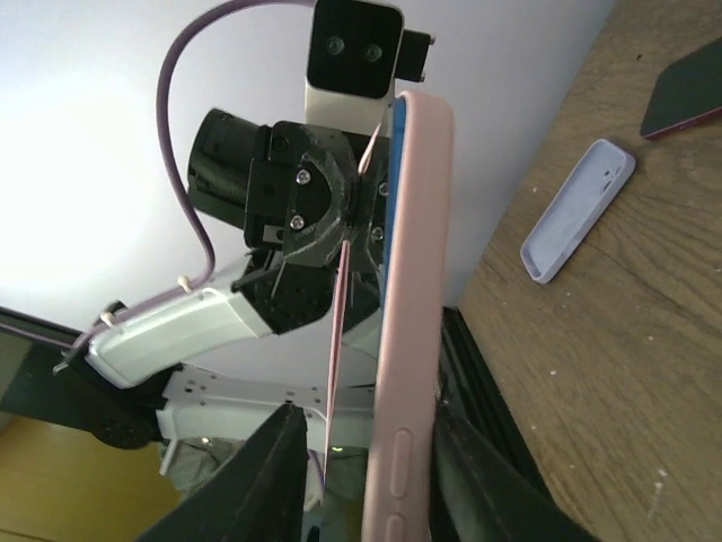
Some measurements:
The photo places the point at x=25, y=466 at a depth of 264.1 cm.
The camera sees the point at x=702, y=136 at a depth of 33.9 cm.
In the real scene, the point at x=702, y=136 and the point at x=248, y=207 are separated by 35.1 cm, point to point.
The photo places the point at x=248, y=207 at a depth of 22.7 cm.
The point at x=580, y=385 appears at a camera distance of 37.4 cm.
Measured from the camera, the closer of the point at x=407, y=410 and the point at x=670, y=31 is the point at x=407, y=410.
